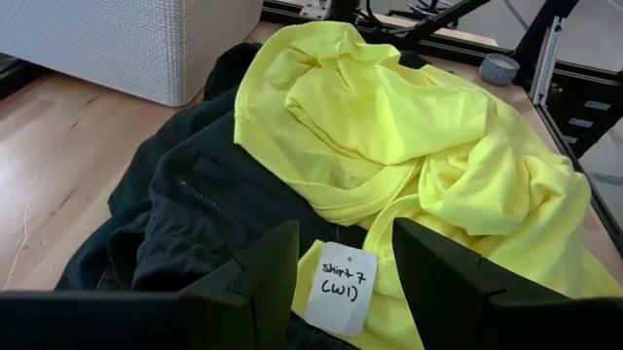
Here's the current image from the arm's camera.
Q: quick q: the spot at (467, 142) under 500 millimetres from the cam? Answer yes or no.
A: yes
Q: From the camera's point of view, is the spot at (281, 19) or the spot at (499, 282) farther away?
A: spot at (281, 19)
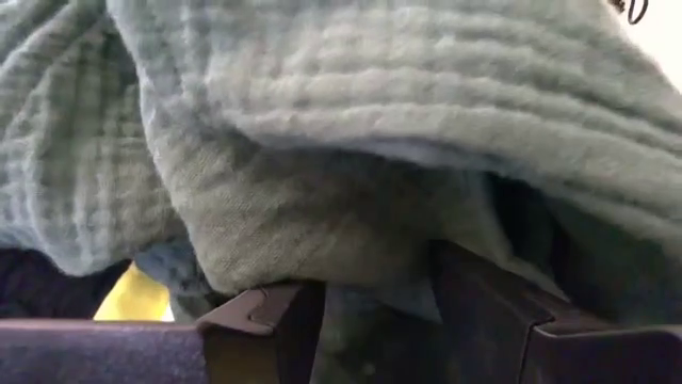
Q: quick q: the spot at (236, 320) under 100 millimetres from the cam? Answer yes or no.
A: yes
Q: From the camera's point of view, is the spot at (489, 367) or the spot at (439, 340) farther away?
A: spot at (439, 340)
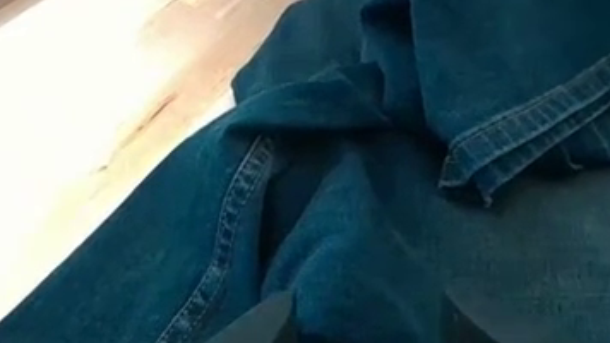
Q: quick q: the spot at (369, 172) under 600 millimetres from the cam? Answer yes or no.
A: yes
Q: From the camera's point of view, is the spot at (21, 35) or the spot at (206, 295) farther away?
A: spot at (21, 35)
